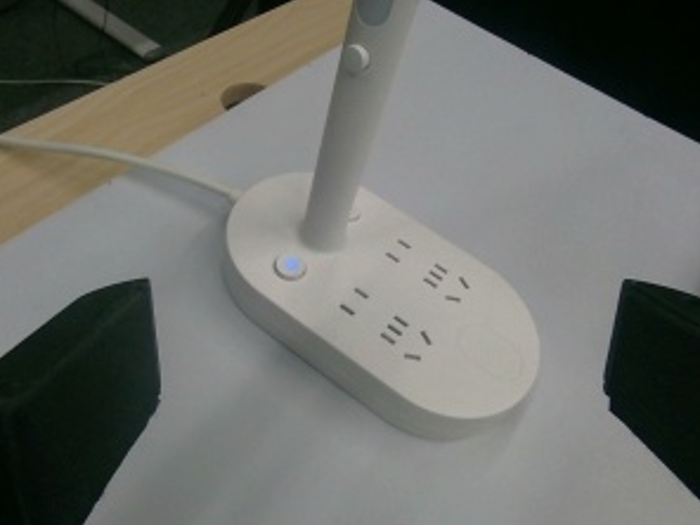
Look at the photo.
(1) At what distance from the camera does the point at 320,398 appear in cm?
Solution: 25 cm.
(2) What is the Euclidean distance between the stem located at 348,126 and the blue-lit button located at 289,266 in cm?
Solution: 8 cm.
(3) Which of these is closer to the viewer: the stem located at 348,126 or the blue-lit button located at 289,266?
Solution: The stem.
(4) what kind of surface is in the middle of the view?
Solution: a plain white tabletop
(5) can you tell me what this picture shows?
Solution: a white device with power sockets in its oval base, a glowing blue button and an upright post sits on a white surface between two dark gripper fingers.
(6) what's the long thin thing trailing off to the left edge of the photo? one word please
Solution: cable
